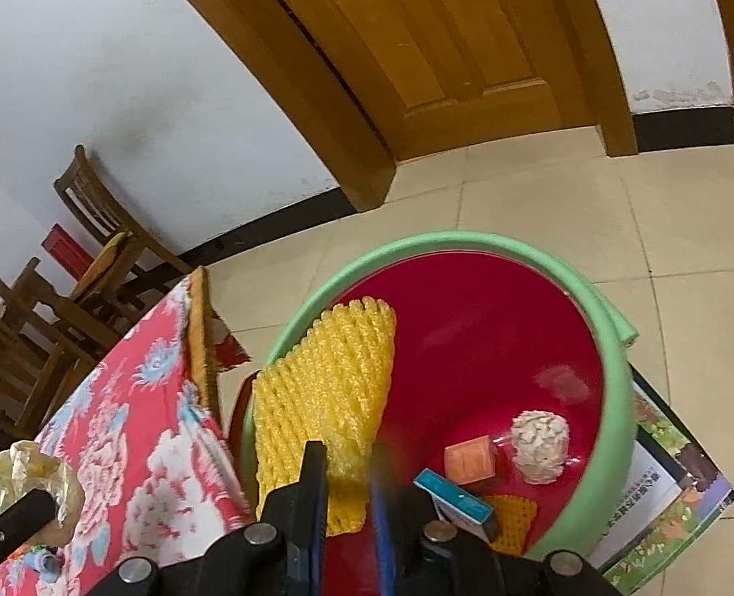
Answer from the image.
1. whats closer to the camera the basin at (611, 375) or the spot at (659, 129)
In the comparison between the basin at (611, 375) and the spot at (659, 129), the closer to the camera is the basin at (611, 375).
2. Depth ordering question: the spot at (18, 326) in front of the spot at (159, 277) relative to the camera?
Yes.
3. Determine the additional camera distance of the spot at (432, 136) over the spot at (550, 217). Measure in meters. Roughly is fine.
Subtracting the depth of the spot at (550, 217) from that of the spot at (432, 136) gives 0.44 meters.
